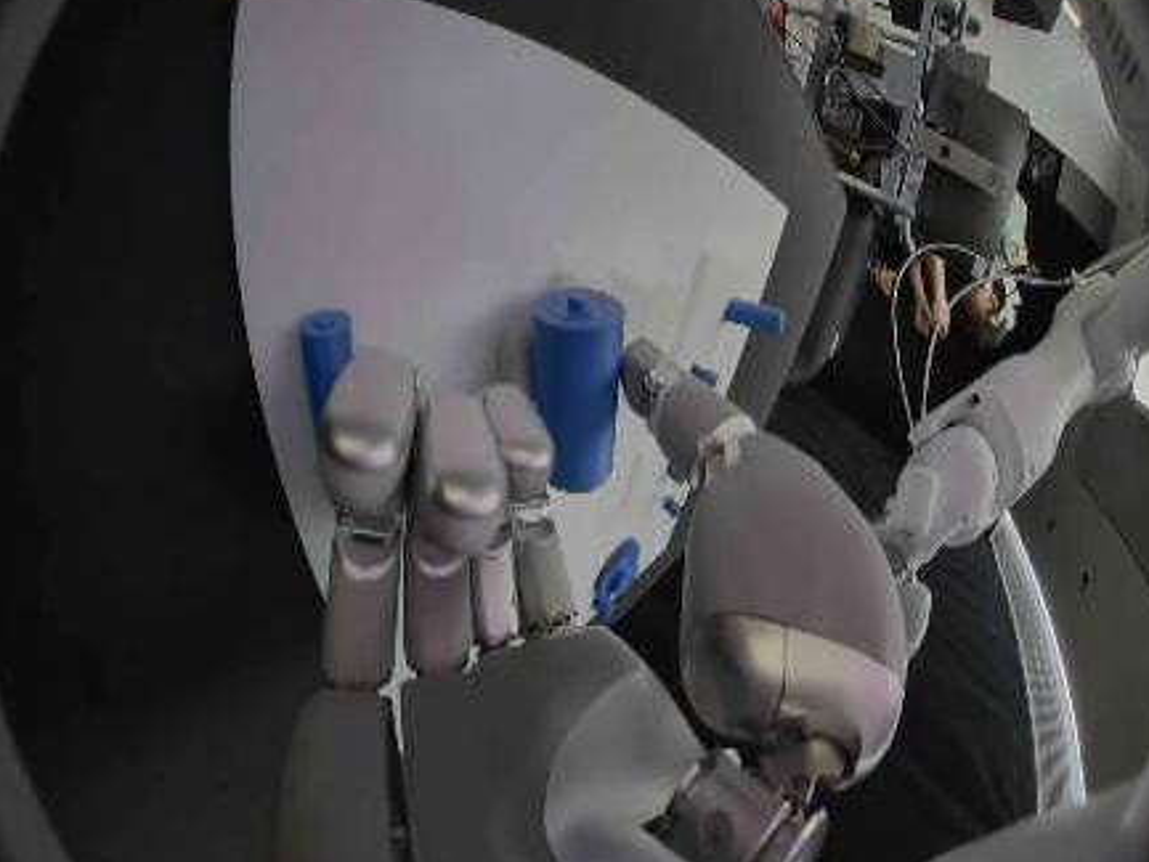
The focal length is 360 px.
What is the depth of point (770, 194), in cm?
26.5
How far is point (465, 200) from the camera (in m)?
0.108
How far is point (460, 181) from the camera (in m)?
0.104
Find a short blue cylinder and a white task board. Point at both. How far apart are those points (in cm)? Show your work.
Short blue cylinder: pixel (577, 335), depth ≈ 12.8 cm
White task board: pixel (423, 173), depth ≈ 9.4 cm
Difference in the image plane ≈ 6.0 cm
Depth difference = 12.8 − 9.4 = 3.4 cm
Total distance = √(difference in the image plane² + depth difference²) = √(6.0² + 3.4²) = 6.9 cm
